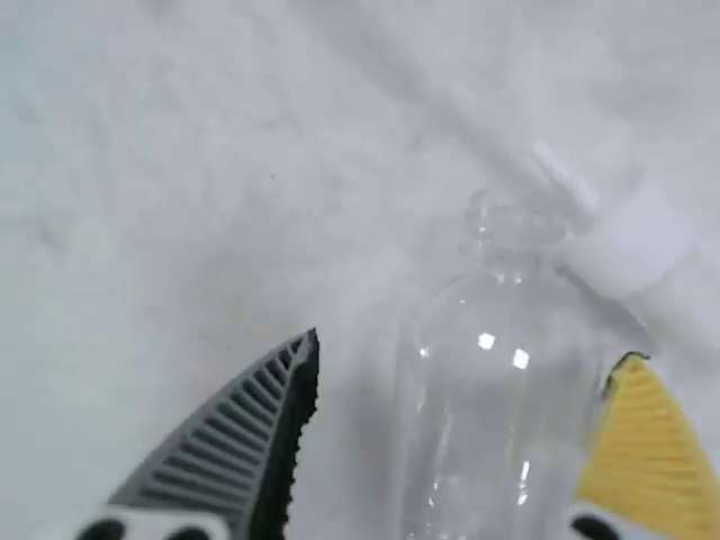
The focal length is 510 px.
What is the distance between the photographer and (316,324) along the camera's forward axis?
0.157 metres

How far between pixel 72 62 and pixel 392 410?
146mm

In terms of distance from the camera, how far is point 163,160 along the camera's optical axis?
15.8 cm

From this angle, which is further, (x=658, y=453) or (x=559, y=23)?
(x=559, y=23)

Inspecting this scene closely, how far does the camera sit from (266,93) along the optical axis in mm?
140

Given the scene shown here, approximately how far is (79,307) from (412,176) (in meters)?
0.137

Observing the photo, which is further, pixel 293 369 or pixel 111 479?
pixel 111 479

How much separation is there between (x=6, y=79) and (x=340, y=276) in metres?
0.131

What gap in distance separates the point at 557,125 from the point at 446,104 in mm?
27

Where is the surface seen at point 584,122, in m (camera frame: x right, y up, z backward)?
(0.051, 0.034, -0.117)

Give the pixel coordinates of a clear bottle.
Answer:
(495, 417)

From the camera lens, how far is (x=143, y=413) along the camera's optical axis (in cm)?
19.5

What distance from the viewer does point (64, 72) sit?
0.160 meters

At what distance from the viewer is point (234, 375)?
175 mm

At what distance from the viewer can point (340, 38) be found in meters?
0.129

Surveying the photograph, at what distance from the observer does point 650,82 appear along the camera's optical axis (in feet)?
0.363

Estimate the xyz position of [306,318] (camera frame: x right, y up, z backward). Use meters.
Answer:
(-0.017, -0.015, -0.158)

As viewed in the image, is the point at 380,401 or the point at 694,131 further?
the point at 380,401
